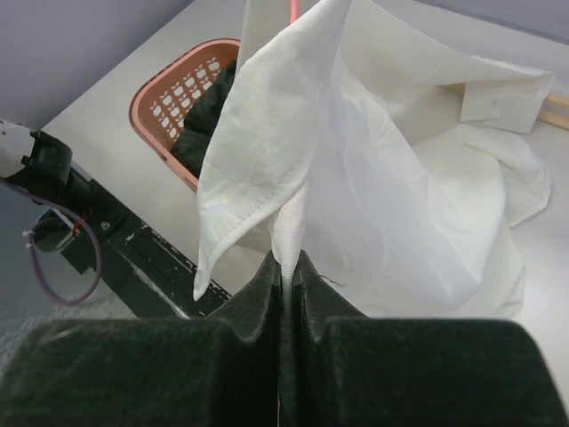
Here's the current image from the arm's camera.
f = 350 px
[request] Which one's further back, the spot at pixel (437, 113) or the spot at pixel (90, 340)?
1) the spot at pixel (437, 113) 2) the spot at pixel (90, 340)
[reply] 1
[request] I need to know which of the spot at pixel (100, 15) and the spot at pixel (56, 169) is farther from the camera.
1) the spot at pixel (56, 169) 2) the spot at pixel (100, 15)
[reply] 2
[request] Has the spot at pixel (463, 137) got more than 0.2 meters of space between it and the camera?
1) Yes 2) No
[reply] 1
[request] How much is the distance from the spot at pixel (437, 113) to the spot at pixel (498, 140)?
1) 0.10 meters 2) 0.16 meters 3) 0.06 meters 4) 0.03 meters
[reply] 1
